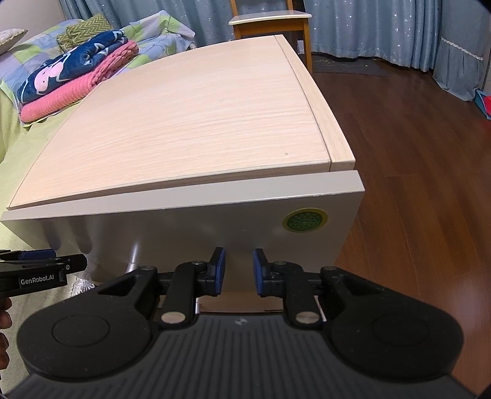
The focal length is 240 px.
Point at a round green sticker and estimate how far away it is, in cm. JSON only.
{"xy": [303, 221], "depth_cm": 11.6}
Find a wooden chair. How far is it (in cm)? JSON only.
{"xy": [270, 21], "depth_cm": 88.1}
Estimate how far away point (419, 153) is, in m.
0.74
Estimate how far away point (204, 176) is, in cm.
13.8
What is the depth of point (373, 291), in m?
0.07
